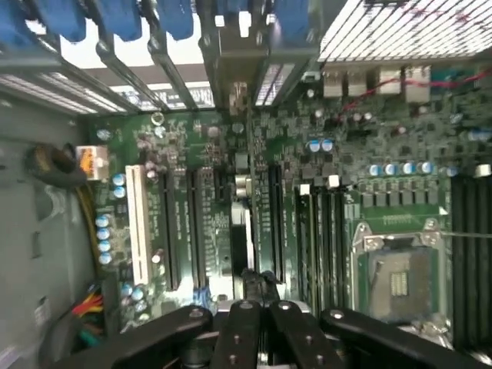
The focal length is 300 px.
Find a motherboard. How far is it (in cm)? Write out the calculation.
Pixel: (321, 191)
Endpoints: (96, 221), (449, 194)
Size in the image = √((449 - 96)² + (221 - 194)²) = 354 px
Actual size ≈ 27.1 cm
Depth = focal length × actual size / size in the image = 300 × 27.1 / 354 = 23.0 cm
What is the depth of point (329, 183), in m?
0.215
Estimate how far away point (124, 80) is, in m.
0.149
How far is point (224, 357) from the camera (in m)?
0.077
